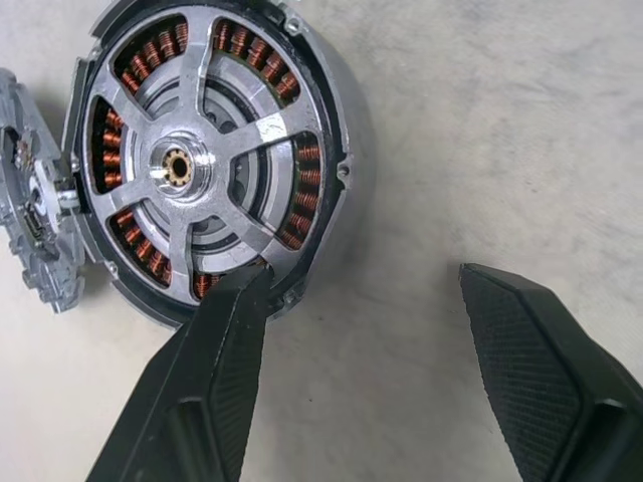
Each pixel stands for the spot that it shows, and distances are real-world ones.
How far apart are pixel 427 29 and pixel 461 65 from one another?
1.3 centimetres

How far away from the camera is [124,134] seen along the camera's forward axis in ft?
0.381

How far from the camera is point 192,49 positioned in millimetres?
98

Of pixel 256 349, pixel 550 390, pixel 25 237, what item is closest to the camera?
pixel 550 390

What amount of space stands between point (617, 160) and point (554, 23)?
0.035 m

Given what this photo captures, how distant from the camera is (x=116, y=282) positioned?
0.127m

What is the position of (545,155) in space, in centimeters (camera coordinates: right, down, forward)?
(5.4, -2.2, 9.6)

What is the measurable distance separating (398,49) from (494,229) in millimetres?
54

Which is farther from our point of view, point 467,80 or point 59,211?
point 59,211

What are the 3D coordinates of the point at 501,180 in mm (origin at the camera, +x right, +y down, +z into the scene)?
(45, -16, 100)

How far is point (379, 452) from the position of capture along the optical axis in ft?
0.413

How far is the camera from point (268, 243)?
10.3 centimetres

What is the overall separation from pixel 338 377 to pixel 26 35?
0.181 metres

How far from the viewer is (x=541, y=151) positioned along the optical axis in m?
0.096

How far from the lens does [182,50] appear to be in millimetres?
104

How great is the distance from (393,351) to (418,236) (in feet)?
0.117

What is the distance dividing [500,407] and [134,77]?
0.411 ft

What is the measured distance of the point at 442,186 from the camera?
105mm

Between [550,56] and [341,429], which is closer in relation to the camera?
[550,56]

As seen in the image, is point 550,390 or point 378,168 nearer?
point 550,390

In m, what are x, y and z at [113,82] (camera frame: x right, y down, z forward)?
(-0.060, -0.046, 0.110)

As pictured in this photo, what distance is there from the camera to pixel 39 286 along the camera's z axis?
0.156 metres

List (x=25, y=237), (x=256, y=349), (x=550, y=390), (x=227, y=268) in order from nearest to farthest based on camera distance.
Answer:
1. (x=550, y=390)
2. (x=256, y=349)
3. (x=227, y=268)
4. (x=25, y=237)
